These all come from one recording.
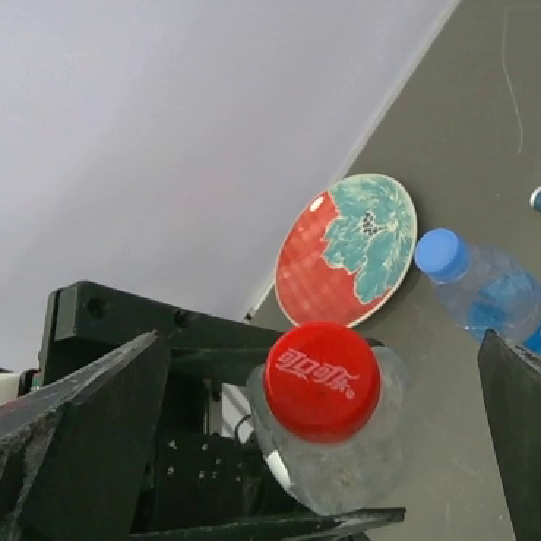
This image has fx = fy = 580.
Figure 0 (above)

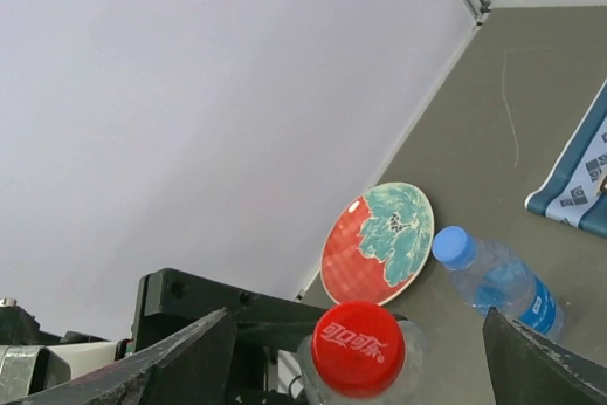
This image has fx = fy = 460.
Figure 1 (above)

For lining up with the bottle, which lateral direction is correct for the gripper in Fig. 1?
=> Right.
